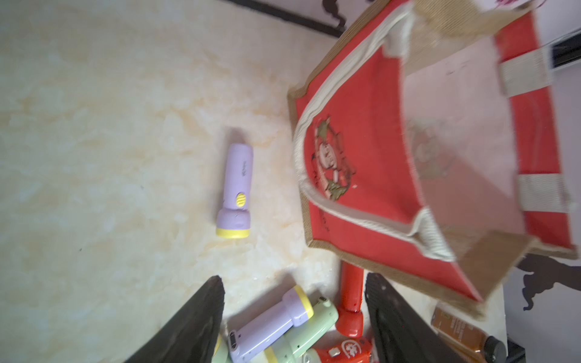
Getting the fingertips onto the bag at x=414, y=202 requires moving 8.3 centimetres to the right, 1.0 centimetres up and 5.3 centimetres forward.
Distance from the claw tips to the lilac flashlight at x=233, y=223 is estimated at 20.0 centimetres.
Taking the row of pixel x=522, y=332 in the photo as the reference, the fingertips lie above it.
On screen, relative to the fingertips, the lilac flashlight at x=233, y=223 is higher.
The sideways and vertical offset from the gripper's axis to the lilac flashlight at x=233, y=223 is 8.2 centimetres to the left and 9.3 centimetres down.
